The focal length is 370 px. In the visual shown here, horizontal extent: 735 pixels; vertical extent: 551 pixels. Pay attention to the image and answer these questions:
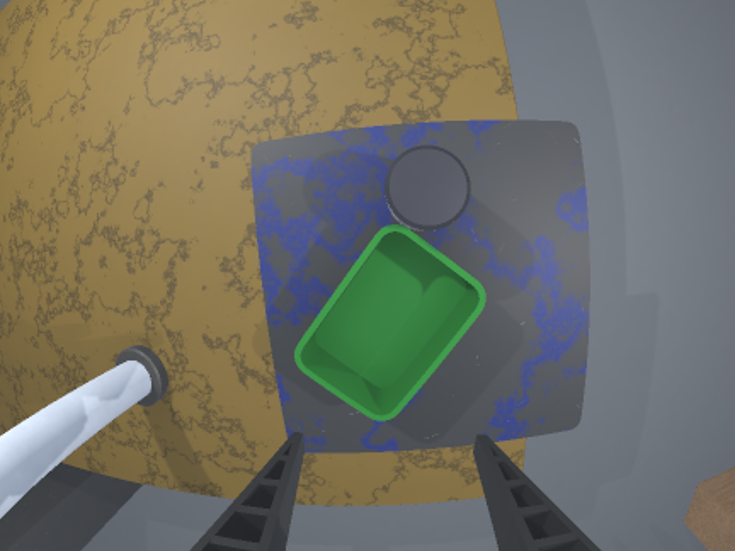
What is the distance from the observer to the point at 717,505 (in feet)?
3.297

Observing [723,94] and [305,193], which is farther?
[723,94]

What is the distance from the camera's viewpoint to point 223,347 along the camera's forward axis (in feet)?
1.494

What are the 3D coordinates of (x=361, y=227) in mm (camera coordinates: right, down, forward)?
(-7, -55, 423)

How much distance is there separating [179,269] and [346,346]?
23.9 cm

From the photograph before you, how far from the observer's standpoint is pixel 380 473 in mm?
460

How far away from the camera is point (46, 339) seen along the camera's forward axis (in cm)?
48.7

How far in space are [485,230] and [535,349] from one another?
0.160 meters

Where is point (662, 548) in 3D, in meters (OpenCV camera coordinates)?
(1.710, 1.569, 1.260)

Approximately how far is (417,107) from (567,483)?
1.569m

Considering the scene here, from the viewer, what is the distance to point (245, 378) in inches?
18.04

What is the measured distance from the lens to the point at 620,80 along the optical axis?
3.436ft

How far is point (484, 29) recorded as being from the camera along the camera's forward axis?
38.2cm

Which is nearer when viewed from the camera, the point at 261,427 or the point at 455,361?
the point at 455,361

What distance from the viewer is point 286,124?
0.416 meters

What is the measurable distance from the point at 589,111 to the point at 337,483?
1.351 m

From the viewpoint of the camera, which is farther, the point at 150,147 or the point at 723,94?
the point at 723,94

